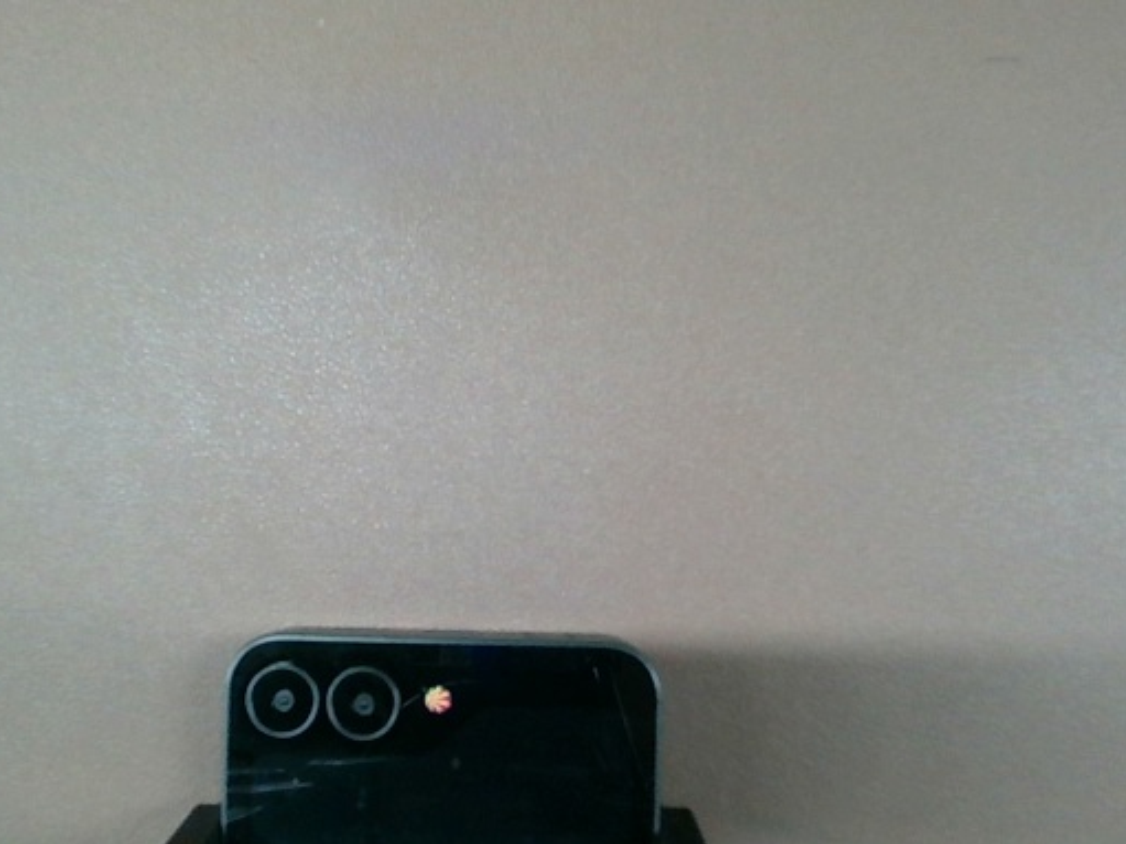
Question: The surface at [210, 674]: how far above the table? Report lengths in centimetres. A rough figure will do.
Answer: 0 cm.

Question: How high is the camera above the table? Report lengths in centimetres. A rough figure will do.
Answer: 16 cm.

